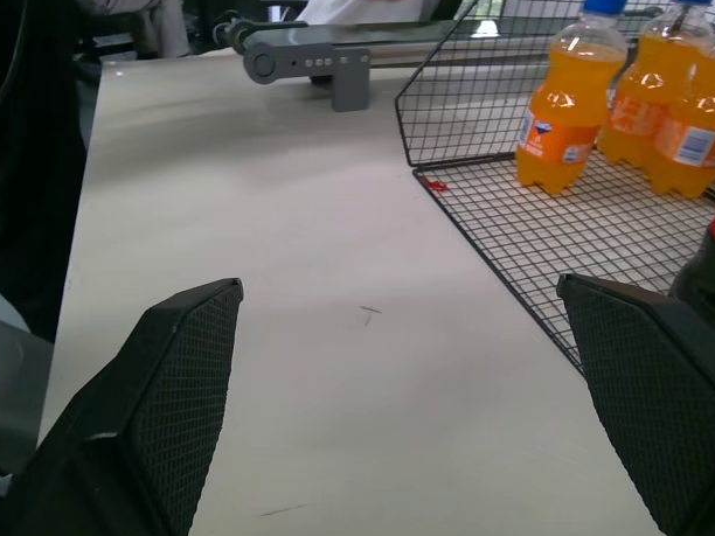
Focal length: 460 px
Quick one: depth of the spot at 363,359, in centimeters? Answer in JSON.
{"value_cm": 26}
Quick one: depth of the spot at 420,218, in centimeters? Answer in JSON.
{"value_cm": 37}
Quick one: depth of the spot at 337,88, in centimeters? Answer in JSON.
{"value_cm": 50}
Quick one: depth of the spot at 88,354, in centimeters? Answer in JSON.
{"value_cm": 25}
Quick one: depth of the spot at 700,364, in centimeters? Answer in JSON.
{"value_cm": 6}
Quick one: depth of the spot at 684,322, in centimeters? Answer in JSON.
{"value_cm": 7}
